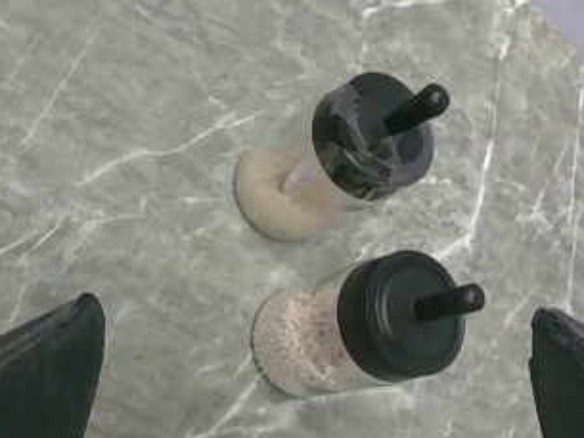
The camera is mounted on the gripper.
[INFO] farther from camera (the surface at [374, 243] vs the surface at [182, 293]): the surface at [374, 243]
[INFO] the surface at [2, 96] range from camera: 39 cm
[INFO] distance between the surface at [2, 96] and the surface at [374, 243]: 24 cm
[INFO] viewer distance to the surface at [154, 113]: 44 cm
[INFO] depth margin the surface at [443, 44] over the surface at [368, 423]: 13 cm
